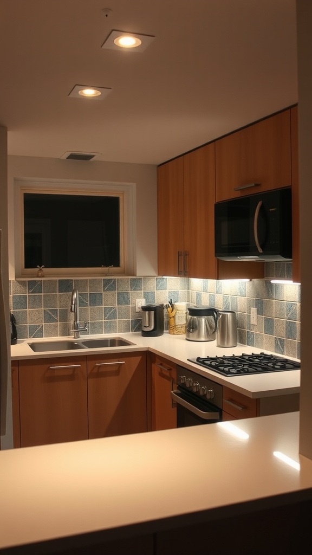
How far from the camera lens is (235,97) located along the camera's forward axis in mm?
2494

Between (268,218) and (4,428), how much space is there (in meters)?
1.68

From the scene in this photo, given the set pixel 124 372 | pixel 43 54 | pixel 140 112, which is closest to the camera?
pixel 43 54

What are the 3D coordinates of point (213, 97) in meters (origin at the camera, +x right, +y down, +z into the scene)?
(0.27, -0.87, 2.49)

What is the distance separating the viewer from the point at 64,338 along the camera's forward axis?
13.2 feet

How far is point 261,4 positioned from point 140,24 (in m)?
0.40

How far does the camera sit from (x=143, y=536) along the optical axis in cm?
125

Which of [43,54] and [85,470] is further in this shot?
[43,54]

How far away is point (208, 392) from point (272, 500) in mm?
1674

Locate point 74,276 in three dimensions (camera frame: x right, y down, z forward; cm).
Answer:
(-67, -1, 426)

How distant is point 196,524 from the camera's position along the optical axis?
1.27 m

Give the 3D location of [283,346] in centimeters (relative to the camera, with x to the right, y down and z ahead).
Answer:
(79, 43, 322)

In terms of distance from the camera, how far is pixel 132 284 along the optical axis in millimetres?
4281

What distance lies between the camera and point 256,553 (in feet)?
4.40

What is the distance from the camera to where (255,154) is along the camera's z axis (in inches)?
116

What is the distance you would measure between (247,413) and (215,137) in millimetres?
1744

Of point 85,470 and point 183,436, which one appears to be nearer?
point 85,470

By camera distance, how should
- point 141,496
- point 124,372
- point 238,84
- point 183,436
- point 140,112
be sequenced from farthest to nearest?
point 124,372 > point 140,112 > point 238,84 > point 183,436 > point 141,496

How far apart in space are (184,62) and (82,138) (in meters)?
1.42

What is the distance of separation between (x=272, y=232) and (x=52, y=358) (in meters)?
1.73

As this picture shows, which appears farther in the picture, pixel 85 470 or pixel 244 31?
pixel 244 31

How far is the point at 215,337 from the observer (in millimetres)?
3834

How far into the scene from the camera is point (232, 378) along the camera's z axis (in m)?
2.70
